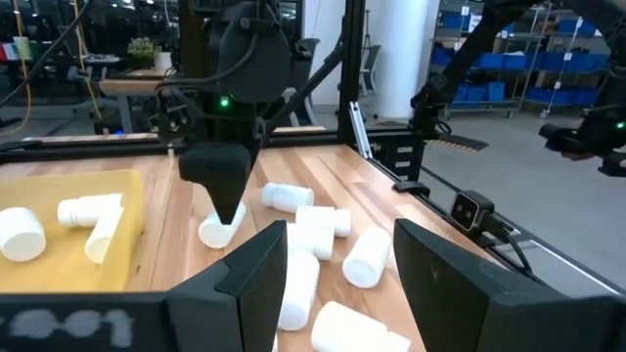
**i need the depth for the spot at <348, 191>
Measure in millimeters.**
561 millimeters

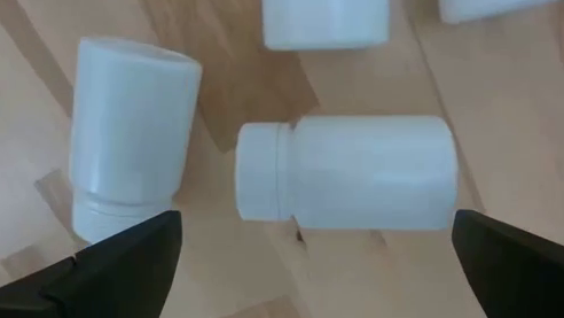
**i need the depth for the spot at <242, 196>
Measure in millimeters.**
123 millimeters

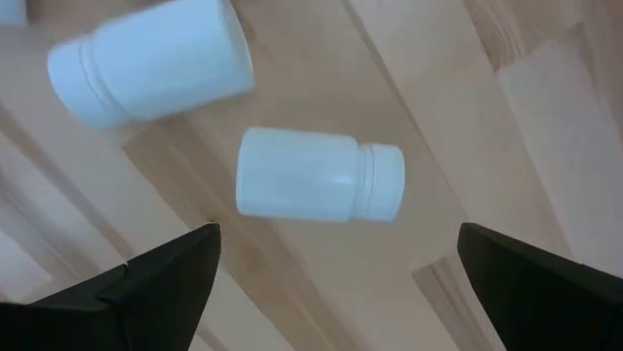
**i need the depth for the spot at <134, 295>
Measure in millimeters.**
63 millimeters

